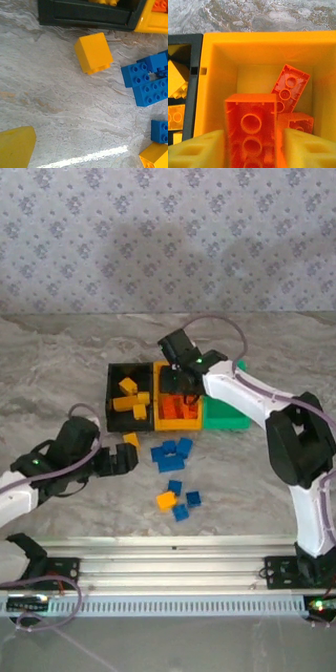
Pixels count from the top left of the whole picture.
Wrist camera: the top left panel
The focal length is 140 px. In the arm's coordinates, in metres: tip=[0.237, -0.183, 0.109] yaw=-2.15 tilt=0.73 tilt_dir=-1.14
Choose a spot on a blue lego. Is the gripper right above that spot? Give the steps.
Blue lego: pixel (163, 131)
Going straight down, the gripper lands at: (74, 119)
Gap right in the picture ≈ 0.129 m
Gap up in the picture ≈ -0.021 m
Picture right, in the arm's axes = (cos(yaw), sin(yaw)) = (cos(-2.15), sin(-2.15)) = (-0.547, -0.837)
Picture up, in the arm's axes = (-sin(yaw), cos(yaw)) = (0.837, -0.547)
Move = gap right × picture right + gap up × picture up = 0.129 × (-0.547, -0.837) + (-0.021) × (0.837, -0.547) = (-0.088, -0.096) m
Target = tip + move = (0.237, -0.183) + (-0.088, -0.096) = (0.149, -0.279) m
Length of the move = √((-0.088)² + (-0.096)²) = 0.130 m
Lined up (within 0.02 m)? 0.130 ≥ 0.02, so no
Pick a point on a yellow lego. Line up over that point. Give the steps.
Yellow lego: pixel (93, 52)
Going straight down, the gripper lands at: (74, 119)
Gap right in the picture ≈ 0.013 m
Gap up in the picture ≈ 0.078 m
Picture right, in the arm's axes = (cos(yaw), sin(yaw)) = (cos(-2.15), sin(-2.15)) = (-0.547, -0.837)
Picture up, in the arm's axes = (-sin(yaw), cos(yaw)) = (0.837, -0.547)
Move = gap right × picture right + gap up × picture up = 0.013 × (-0.547, -0.837) + 0.078 × (0.837, -0.547) = (0.058, -0.054) m
Target = tip + move = (0.237, -0.183) + (0.058, -0.054) = (0.295, -0.237) m
Length of the move = √(0.058² + (-0.054)²) = 0.079 m
Lined up to begin with (within 0.02 m)? 0.079 ≥ 0.02, so no
